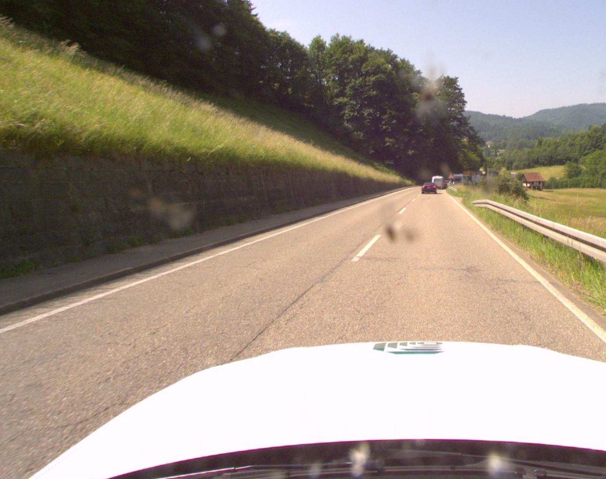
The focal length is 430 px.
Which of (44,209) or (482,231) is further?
(482,231)

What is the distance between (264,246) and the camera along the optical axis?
1097 cm

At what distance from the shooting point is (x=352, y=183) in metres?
36.7

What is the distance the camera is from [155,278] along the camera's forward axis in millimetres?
8017

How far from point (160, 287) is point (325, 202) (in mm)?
20445

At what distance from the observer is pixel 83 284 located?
7.50m

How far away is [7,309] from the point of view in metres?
6.39

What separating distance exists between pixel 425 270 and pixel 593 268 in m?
2.69

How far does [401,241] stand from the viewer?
1072 cm

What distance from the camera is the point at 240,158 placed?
16779 millimetres

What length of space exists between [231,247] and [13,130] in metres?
4.67

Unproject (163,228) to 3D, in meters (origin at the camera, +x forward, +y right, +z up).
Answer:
(12.06, -3.37, 0.36)

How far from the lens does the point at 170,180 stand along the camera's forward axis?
500 inches

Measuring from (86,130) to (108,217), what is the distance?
6.12 feet

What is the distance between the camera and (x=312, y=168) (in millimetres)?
25887

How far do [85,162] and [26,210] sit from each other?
5.71 ft

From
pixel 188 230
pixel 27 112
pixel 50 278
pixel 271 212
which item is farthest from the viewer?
pixel 271 212

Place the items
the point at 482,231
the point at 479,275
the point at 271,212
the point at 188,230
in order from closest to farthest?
1. the point at 479,275
2. the point at 482,231
3. the point at 188,230
4. the point at 271,212

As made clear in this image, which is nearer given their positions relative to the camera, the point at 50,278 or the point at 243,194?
the point at 50,278

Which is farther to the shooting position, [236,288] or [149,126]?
[149,126]

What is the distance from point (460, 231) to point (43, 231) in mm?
9743

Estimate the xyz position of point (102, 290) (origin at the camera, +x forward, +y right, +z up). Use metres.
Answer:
(7.32, -2.80, -0.68)

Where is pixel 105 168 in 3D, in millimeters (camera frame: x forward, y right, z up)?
(10519, -4148, 1607)
